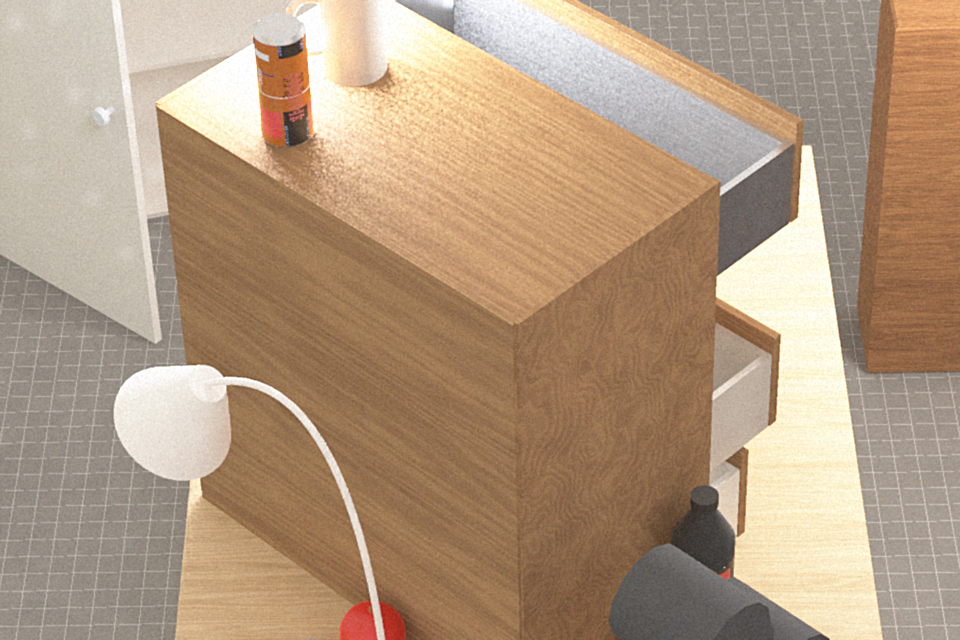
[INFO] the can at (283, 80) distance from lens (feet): 10
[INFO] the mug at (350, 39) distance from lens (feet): 10
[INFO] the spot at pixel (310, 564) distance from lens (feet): 11
